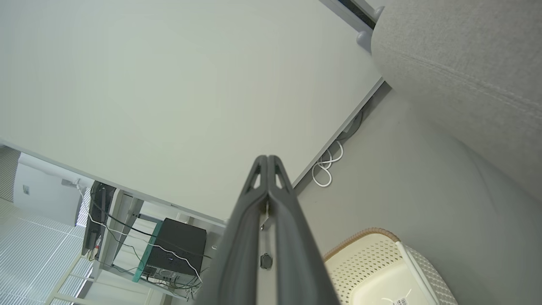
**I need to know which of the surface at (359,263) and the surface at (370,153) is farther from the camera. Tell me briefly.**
The surface at (370,153) is further.

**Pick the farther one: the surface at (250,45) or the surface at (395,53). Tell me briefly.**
Probably the surface at (250,45).

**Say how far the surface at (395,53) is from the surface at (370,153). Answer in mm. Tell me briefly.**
It's about 465 mm.

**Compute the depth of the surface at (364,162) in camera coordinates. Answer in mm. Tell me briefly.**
Maybe 727 mm.

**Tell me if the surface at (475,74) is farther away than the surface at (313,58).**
Nope

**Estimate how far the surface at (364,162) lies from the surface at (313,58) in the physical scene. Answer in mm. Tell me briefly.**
Estimated: 396 mm.

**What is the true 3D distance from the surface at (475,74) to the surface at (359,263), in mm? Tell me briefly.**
Looks like 469 mm.

